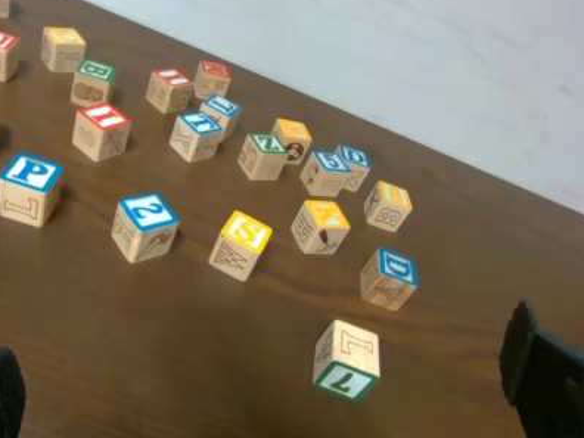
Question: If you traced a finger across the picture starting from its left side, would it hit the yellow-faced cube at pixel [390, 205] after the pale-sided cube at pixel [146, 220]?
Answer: yes

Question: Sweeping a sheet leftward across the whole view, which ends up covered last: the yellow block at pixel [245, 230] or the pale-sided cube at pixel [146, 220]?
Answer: the pale-sided cube

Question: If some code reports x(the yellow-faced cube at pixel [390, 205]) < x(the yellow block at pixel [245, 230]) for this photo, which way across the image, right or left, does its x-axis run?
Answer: left

